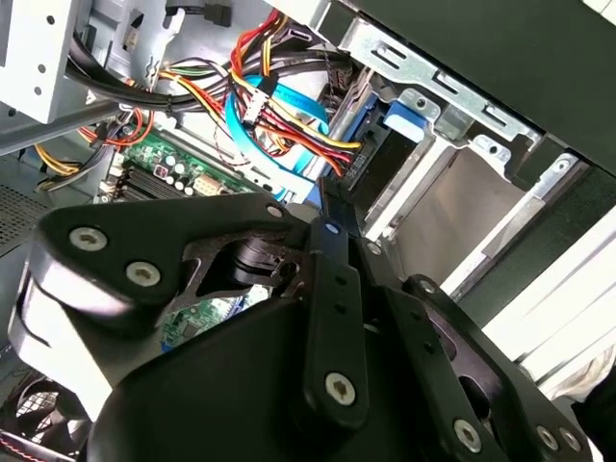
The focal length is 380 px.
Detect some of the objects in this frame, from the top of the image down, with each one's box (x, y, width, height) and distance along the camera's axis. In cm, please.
- black cable bundle: [66, 8, 286, 106], 20.8 cm
- black cable connector: [257, 72, 21, 25], 14.7 cm
- black cable connector: [90, 124, 19, 25], 27.7 cm
- green motherboard: [122, 134, 131, 61], 32.1 cm
- green motherboard: [162, 298, 76, 53], 40.9 cm
- black computer fan: [0, 378, 91, 77], 31.8 cm

